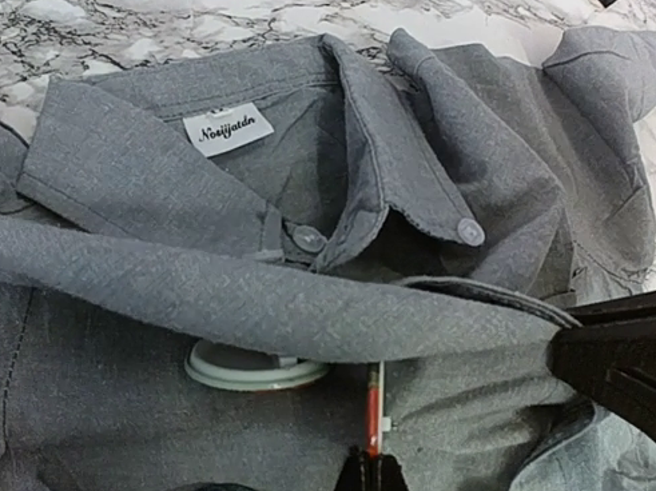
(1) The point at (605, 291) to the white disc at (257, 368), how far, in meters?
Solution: 0.21
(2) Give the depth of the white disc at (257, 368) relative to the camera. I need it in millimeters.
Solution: 124
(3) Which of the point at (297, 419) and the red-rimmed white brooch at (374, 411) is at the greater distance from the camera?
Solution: point at (297, 419)
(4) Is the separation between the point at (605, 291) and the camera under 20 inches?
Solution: yes
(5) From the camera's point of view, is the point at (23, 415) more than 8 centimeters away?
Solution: yes
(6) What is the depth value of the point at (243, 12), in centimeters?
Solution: 21
